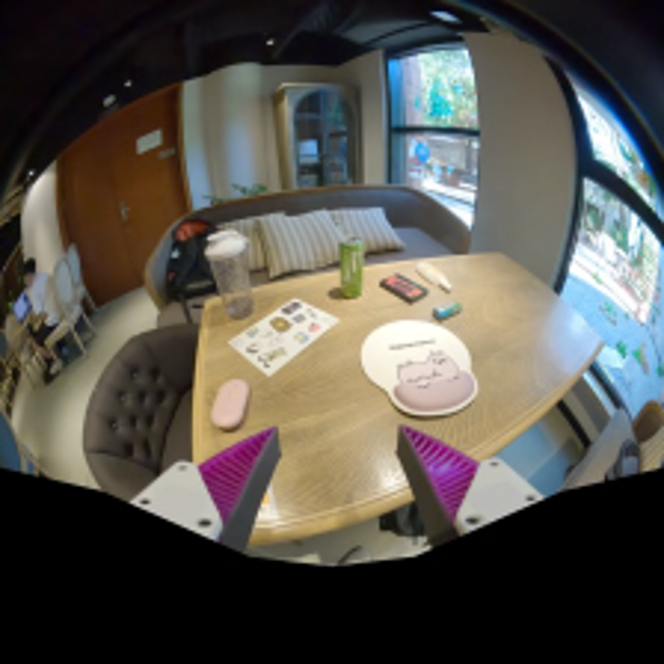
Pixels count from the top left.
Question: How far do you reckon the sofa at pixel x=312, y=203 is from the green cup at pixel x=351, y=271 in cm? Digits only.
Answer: 116.1

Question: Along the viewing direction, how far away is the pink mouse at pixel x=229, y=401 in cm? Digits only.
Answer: 41.4

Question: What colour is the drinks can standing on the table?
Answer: Green

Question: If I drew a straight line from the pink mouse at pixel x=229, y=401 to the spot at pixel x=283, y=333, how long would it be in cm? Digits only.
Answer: 20.9

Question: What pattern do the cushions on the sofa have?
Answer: Stripes

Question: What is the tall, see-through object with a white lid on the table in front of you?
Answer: A tumbler

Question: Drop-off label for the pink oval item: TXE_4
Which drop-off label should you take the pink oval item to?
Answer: TXE_4

